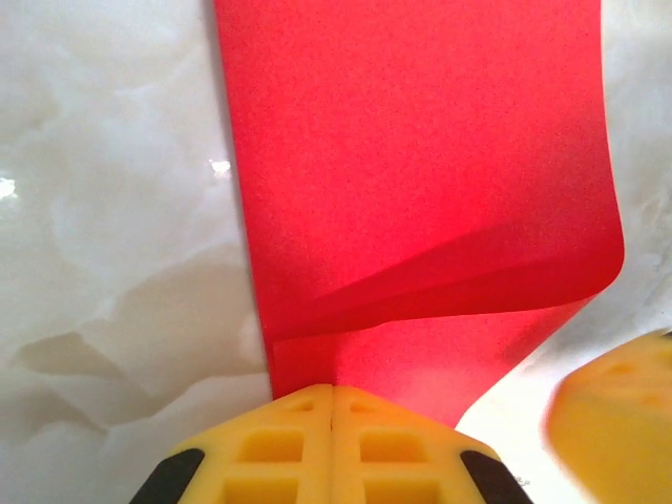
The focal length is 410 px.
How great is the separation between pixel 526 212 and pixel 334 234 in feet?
0.184

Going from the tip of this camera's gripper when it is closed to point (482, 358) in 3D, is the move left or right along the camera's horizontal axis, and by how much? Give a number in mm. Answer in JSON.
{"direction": "right", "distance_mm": 41}

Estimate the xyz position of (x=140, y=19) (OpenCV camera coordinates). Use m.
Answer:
(-0.029, -0.036, 0.062)

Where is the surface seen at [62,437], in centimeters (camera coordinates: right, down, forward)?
(-4.6, 3.2, 7.1)

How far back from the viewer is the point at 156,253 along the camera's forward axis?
7.1 cm

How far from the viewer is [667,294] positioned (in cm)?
15.5

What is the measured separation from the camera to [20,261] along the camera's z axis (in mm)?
62

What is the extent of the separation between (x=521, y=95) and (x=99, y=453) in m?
0.117

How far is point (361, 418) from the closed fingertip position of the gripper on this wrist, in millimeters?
21

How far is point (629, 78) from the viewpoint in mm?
116

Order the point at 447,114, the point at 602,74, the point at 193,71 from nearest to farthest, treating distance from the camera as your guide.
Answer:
the point at 193,71
the point at 447,114
the point at 602,74

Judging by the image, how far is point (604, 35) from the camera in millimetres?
107

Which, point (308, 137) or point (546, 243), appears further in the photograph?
point (546, 243)

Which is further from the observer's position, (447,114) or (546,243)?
(546,243)

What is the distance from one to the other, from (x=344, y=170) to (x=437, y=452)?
52 mm

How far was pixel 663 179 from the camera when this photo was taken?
13.5cm

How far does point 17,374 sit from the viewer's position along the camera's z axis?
0.066m

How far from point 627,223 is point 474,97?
80 millimetres

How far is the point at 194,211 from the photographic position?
0.236 feet

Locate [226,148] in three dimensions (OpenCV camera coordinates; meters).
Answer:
(-0.018, -0.019, 0.072)

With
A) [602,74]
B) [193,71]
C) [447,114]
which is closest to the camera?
[193,71]

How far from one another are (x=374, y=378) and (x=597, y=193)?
0.086 meters

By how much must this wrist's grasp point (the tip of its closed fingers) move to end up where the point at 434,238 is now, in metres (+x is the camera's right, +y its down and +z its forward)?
(0.023, -0.038, 0.002)

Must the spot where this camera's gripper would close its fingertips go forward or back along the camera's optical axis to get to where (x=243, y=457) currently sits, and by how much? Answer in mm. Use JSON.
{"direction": "back", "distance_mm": 27}

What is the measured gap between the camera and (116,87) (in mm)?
62

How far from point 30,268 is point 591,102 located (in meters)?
0.132
